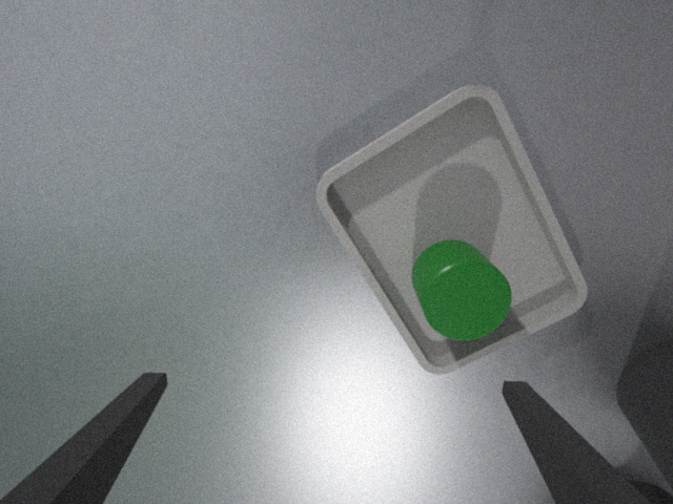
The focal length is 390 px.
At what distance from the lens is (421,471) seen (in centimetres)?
24.6

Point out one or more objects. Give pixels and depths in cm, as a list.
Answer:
- tray (456,200): 18.8 cm
- cylinder (460,290): 16.8 cm

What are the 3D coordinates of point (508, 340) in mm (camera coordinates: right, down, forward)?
(88, 46, 200)

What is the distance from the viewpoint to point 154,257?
20.5cm

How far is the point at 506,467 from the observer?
0.243 meters

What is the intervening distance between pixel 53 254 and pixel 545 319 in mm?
257

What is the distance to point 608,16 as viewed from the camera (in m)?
0.165

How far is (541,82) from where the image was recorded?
174 mm

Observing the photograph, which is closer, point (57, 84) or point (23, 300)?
point (57, 84)

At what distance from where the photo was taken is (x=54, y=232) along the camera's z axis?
20.2 cm

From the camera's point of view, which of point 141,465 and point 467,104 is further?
point 141,465

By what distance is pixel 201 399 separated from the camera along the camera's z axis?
23.3cm

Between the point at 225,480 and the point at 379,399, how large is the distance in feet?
0.383

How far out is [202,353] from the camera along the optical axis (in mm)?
223

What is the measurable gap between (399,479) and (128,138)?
9.89 inches

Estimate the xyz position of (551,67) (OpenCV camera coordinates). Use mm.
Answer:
(95, -81, 172)

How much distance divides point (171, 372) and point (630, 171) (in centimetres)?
26.3

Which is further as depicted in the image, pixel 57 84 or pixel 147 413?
pixel 57 84
